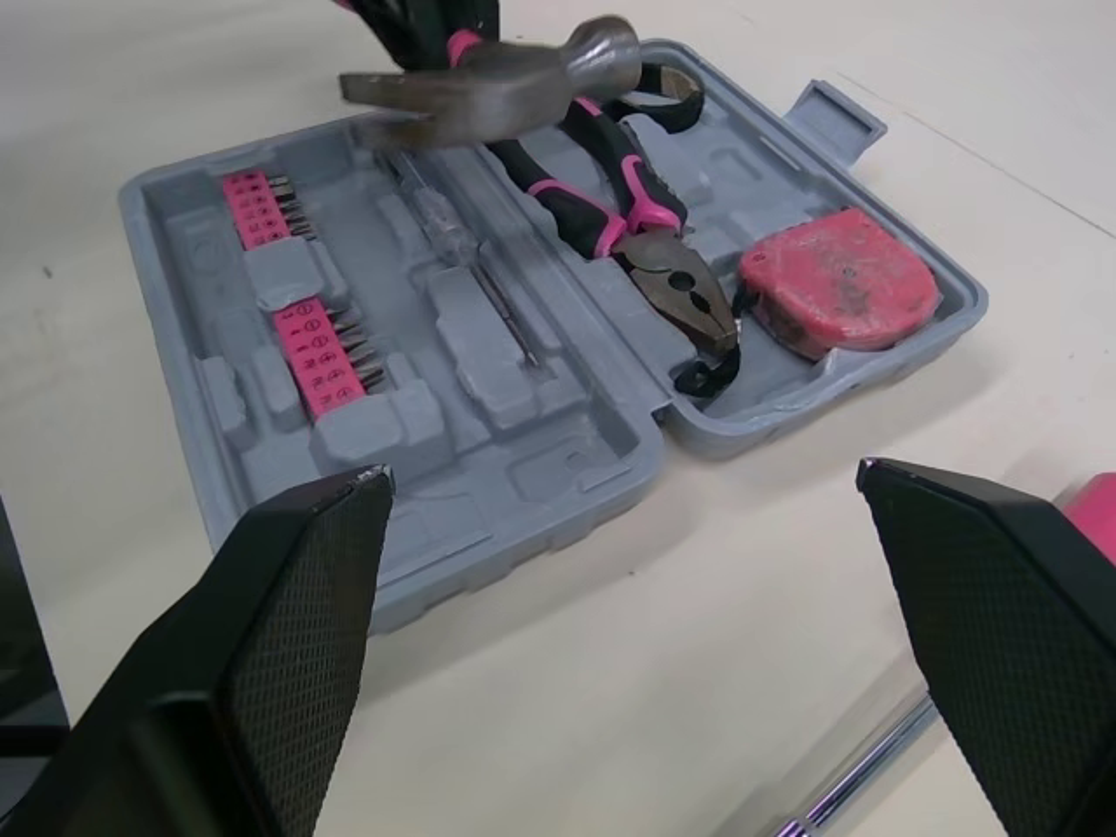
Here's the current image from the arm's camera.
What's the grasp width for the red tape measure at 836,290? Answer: 0.060 m
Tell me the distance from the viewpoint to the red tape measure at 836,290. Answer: 0.226 m
